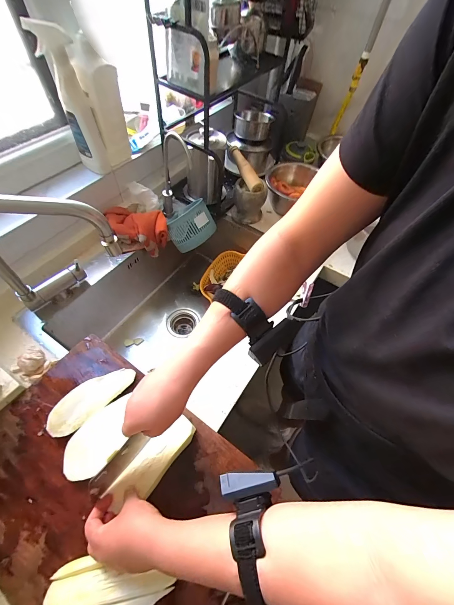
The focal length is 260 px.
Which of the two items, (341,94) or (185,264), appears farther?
(341,94)

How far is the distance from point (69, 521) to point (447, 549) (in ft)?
1.58

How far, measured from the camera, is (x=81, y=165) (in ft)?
2.20

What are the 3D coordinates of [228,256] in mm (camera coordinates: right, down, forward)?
(0, -159, 928)

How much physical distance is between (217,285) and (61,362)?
52.5 centimetres

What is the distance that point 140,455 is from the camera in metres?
0.43

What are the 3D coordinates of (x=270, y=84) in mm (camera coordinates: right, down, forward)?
(147, -751, 956)

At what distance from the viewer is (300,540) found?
9.23 inches

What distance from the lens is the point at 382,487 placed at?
1.127 ft

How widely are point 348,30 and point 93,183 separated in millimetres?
965

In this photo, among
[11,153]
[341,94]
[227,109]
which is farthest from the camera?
[341,94]

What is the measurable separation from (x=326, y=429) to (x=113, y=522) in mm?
331

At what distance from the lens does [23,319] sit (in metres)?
0.58

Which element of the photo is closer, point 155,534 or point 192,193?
point 155,534

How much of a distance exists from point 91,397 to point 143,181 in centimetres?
64.4

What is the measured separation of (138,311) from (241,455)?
0.57 m

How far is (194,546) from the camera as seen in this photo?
0.27 metres

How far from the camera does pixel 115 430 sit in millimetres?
450

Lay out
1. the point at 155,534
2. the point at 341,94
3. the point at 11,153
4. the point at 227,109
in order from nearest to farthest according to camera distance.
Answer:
1. the point at 155,534
2. the point at 11,153
3. the point at 227,109
4. the point at 341,94

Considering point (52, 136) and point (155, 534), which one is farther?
point (52, 136)

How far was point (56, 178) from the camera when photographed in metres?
0.64

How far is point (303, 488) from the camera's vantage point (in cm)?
61.1

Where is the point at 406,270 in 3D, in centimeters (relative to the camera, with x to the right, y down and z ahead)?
(14.2, -2.4, 21.6)
